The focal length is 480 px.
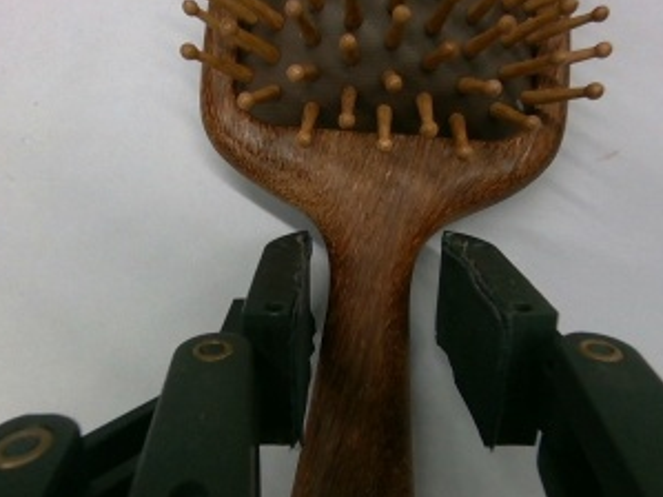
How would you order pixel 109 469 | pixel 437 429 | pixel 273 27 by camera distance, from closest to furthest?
pixel 109 469, pixel 273 27, pixel 437 429

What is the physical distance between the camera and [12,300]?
0.116m

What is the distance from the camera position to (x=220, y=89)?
0.296 ft

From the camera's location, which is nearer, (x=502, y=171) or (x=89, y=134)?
(x=502, y=171)

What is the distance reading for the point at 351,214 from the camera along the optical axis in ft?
0.290

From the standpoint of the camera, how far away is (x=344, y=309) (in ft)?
0.284

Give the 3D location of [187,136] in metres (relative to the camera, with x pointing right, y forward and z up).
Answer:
(-0.036, 0.121, 0.028)

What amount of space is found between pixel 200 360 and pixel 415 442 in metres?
0.066

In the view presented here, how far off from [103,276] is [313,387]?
6.3cm

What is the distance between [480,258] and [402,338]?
0.020 meters

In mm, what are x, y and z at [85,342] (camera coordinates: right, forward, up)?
(-58, 114, -22)

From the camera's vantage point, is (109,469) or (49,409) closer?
(109,469)

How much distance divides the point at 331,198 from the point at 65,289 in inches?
2.85

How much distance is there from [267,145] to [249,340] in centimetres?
3.8

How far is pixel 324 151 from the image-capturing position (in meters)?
0.089

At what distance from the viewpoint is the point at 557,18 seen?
0.082 metres

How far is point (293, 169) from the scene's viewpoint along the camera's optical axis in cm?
8.9

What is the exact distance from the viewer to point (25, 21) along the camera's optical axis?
0.126 metres

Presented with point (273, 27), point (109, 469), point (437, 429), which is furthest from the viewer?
point (437, 429)

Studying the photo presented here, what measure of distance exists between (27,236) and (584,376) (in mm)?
123

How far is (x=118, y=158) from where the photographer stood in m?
0.121

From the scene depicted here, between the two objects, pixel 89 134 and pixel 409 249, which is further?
pixel 89 134

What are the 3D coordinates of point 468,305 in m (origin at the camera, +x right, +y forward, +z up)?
(0.023, 0.080, -0.009)
